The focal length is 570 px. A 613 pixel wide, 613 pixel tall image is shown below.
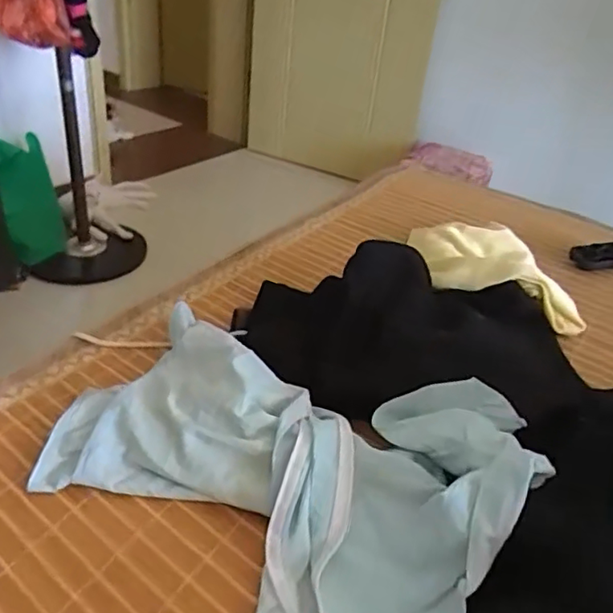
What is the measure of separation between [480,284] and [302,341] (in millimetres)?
260

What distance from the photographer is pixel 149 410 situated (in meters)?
0.56

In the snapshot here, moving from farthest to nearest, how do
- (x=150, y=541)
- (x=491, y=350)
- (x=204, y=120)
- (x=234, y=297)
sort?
(x=204, y=120), (x=234, y=297), (x=491, y=350), (x=150, y=541)

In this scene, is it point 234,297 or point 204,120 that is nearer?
point 234,297

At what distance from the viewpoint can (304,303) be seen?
73.8cm

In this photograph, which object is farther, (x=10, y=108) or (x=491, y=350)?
(x=10, y=108)

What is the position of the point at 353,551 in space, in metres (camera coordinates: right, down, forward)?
(0.038, 0.201, 0.491)

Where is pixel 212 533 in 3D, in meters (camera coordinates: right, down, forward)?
(-0.081, 0.194, 0.512)

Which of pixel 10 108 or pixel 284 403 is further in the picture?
pixel 10 108

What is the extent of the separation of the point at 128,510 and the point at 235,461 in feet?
0.34

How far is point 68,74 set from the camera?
1432 millimetres

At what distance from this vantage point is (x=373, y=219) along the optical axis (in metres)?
1.00

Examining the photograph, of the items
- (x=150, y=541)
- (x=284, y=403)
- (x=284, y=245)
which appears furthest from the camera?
(x=284, y=245)

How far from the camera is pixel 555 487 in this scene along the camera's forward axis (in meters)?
0.47

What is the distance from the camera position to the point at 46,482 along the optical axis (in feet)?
1.72

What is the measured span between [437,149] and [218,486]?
1.76 meters

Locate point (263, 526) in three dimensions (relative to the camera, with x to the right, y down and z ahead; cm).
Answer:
(-3.8, 19.0, 51.7)

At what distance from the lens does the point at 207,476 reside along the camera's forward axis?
1.720ft

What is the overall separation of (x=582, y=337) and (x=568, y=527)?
0.40 m

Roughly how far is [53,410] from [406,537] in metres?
0.37

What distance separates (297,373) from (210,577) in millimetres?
245

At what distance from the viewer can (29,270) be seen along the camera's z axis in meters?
1.62

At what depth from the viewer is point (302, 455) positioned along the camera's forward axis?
1.703 ft
